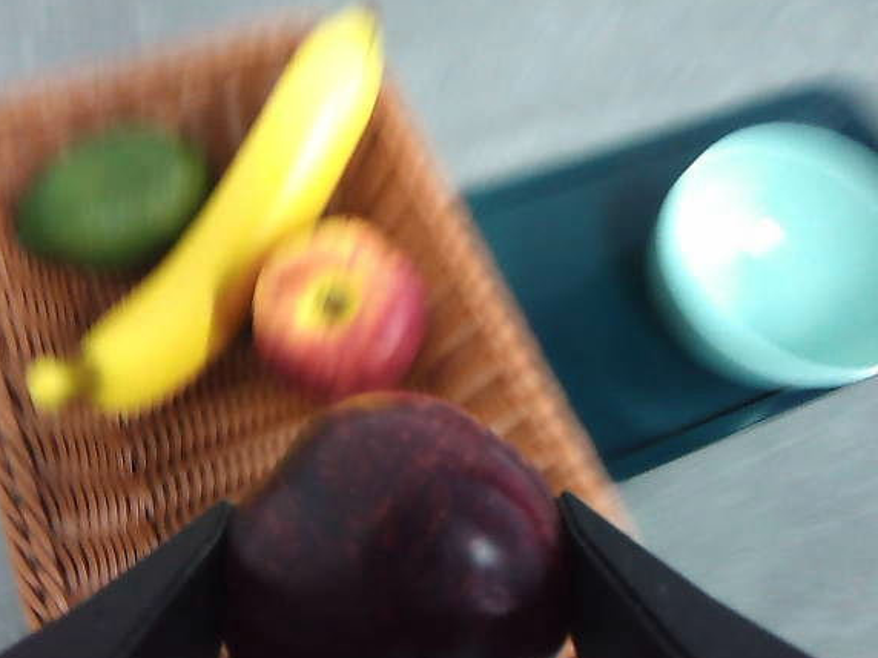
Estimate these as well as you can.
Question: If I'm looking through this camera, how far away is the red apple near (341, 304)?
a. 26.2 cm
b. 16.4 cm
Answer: a

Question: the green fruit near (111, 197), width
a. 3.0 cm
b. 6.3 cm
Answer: b

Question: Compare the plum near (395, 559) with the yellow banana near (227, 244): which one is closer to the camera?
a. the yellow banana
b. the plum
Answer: b

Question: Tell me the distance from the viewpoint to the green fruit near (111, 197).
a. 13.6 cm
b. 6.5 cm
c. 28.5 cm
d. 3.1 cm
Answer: c

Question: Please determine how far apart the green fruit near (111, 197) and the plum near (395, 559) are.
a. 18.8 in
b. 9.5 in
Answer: b

